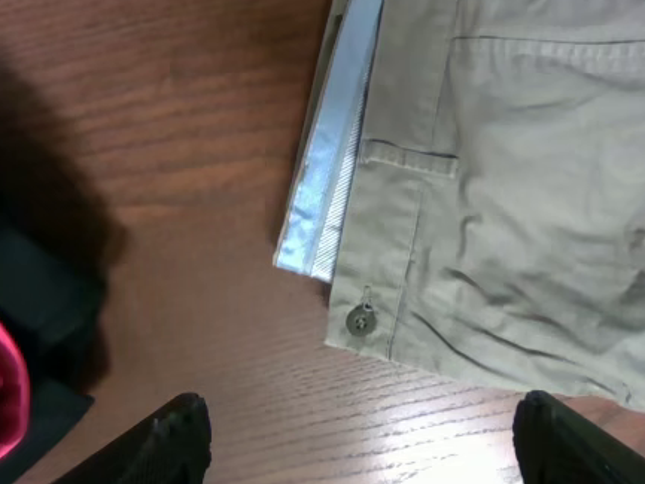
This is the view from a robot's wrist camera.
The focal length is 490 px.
Operator: Find the real distance, not the image one, between the point at x=335, y=454 and the point at x=152, y=172.
A. 18.9 centimeters B. 33.6 centimeters C. 6.0 centimeters D. 10.6 centimeters
Robot: A
Operator: How far into the scene is the point at x=389, y=319, counting from the camera?
A. 58.6 centimeters B. 128.0 centimeters C. 279.4 centimeters D. 26.9 centimeters
Robot: D
Operator: Find the real distance, not the image one, between the point at x=486, y=398 and the point at x=215, y=300.
A. 16.3 centimeters B. 10.9 centimeters
Robot: A
Operator: Quick sanity check: the point at x=486, y=398 more than 42 centimeters out from the camera?
A. No B. Yes
Robot: A
Operator: Give me the range from the camera to the point at x=462, y=465.
A. 27.0 centimeters B. 7.4 centimeters C. 14.1 centimeters
Robot: A
Operator: How far away from the viewer does the point at x=335, y=454 sit?
A. 18.4 centimeters B. 27.5 centimeters
Robot: B
Operator: How distant is the point at x=389, y=319 from the point at x=51, y=24?
A. 37.4 centimeters B. 24.5 centimeters
Robot: B
